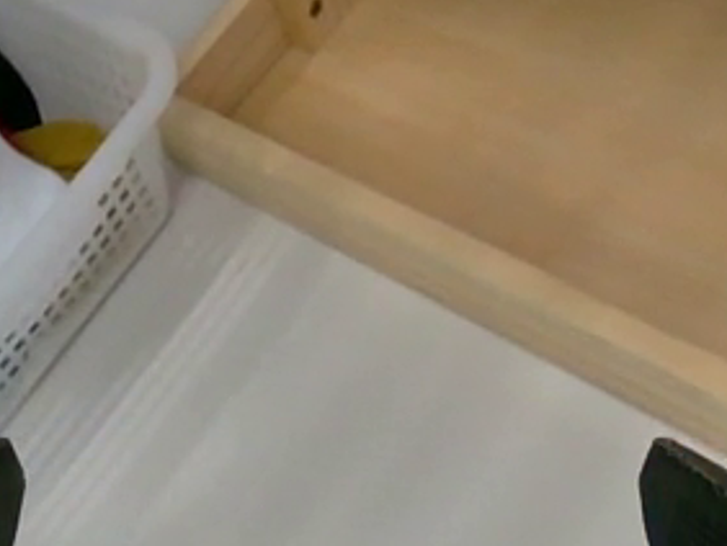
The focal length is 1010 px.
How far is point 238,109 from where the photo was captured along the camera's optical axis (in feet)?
1.832

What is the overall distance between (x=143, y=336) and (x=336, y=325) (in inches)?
3.94

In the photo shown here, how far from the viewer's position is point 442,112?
0.529 m

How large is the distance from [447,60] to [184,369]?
215 millimetres

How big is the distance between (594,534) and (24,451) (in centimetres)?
27.2

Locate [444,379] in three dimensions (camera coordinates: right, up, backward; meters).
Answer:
(0.037, -0.049, -0.457)

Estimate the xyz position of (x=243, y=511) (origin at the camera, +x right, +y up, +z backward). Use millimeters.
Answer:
(-54, -107, -447)

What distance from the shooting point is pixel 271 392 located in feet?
1.554

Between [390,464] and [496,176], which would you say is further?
[496,176]

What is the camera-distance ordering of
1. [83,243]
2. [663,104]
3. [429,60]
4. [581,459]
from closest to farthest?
[581,459], [83,243], [663,104], [429,60]

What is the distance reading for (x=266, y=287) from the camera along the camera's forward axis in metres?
0.503

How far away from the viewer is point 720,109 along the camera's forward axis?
0.492 metres

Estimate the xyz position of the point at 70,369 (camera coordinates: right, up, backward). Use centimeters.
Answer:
(-14.7, -4.9, -50.4)

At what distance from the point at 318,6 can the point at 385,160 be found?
0.325 ft

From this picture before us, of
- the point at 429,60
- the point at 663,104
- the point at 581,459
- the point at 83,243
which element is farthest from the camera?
the point at 429,60

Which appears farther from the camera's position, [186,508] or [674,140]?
[674,140]

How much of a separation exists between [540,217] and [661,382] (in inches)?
4.62

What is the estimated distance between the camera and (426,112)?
53.1 centimetres

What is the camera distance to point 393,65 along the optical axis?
552 millimetres

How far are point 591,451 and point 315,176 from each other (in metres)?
0.173

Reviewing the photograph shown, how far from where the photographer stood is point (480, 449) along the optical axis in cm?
43.7

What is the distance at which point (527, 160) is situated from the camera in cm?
50.3
